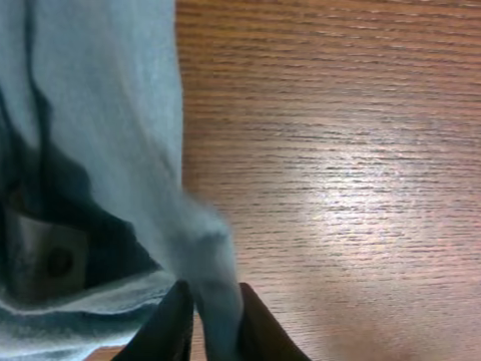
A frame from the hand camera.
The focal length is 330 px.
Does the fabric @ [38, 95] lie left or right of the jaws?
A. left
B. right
A
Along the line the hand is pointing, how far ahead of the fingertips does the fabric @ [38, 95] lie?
0.015 m.
